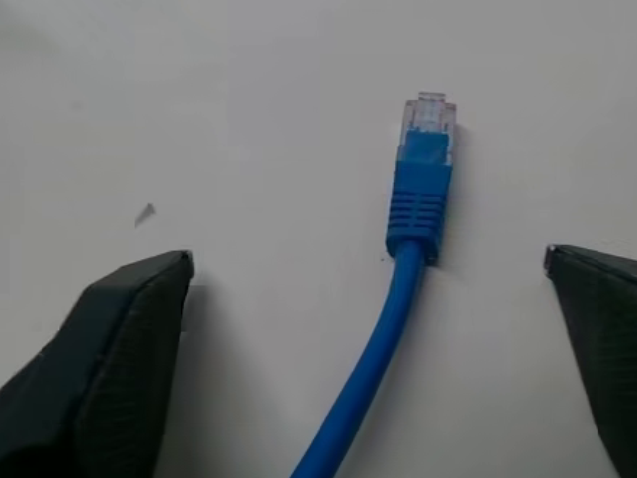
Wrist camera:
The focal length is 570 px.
> Tell me the distance from the camera to the spot at pixel 316,335. Reply in plain English.
0.103 meters from the camera.
> Tell me whether the spot at pixel 479,344 is closer to the camera than the spot at pixel 151,354. Reply YES or NO.
NO
> What is the range offset of the spot at pixel 340,255 behind the spot at pixel 478,432? Reply in plain English.
Roughly 0.022 meters.
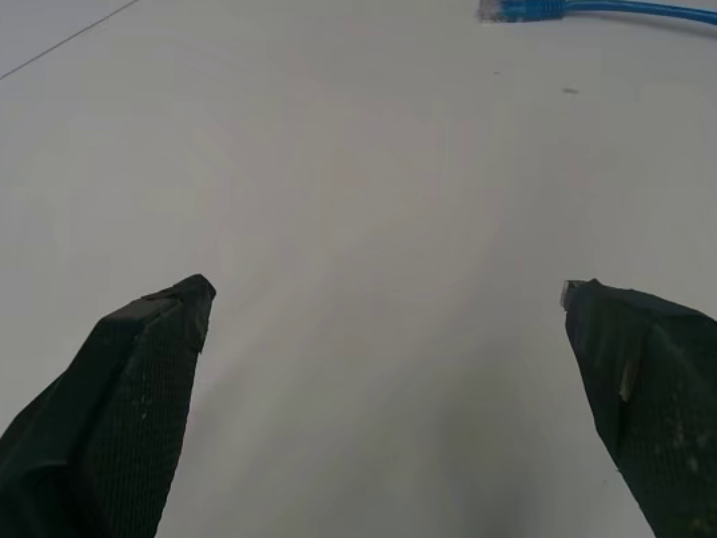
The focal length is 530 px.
> Tell me the distance from the camera to the spot at pixel 142,359. Reply in plain English.
0.070 meters from the camera.
> Tell me whether the spot at pixel 159,425 is closer to the camera than the spot at pixel 584,88. Reply YES or NO.
YES
> What is the range offset of the spot at pixel 94,12 behind the spot at pixel 621,470? Reply in plain English.
Roughly 0.199 meters.
